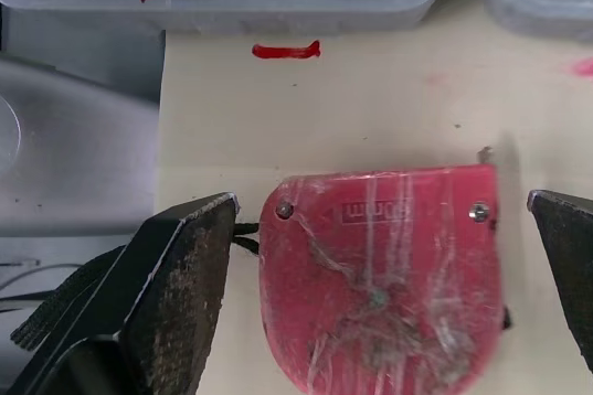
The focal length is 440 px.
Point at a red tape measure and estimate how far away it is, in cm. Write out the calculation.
Position in the image: (374, 290)
Edge pixels: (261, 299), (500, 285)
Apparent span = sqrt((500 - 261)^2 + (299 - 285)^2) = 239 px
Physical span ≈ 5.3 cm
Depth = focal length * physical span / apparent span = 440 * 5.3 / 239 = 9.8 cm
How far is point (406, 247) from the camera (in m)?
0.10
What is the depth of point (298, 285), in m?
0.09
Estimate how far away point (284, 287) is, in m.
0.10
